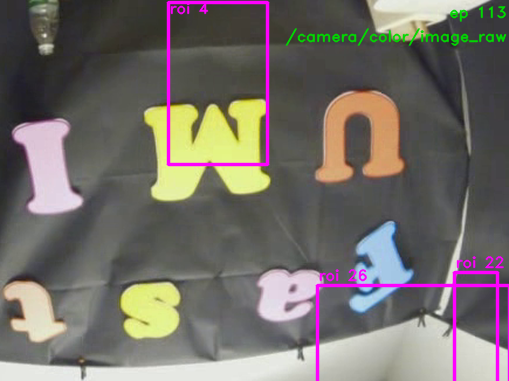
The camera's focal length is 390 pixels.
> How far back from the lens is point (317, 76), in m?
1.09 meters
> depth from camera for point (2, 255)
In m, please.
0.95 meters
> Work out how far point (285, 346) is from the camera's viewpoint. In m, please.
1.38 meters
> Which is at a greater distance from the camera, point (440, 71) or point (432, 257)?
Point (432, 257)
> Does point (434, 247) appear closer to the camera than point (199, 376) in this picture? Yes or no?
Yes
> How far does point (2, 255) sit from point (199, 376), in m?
1.10 meters
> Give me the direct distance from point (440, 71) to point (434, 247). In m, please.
0.68 meters
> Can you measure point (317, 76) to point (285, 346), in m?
1.10 meters
